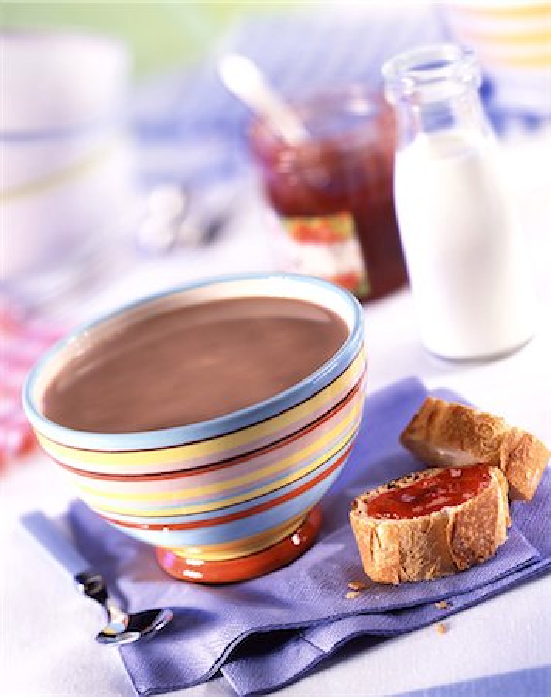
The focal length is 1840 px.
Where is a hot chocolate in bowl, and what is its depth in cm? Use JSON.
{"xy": [209, 417], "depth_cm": 72.9}
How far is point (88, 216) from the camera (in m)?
1.141
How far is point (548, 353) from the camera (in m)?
0.834
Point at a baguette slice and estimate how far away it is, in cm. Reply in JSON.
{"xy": [431, 532], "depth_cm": 69.8}
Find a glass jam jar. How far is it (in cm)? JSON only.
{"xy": [336, 191], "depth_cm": 94.9}
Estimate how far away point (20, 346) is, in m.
1.049
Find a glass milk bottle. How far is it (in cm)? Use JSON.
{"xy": [457, 209], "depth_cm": 82.1}
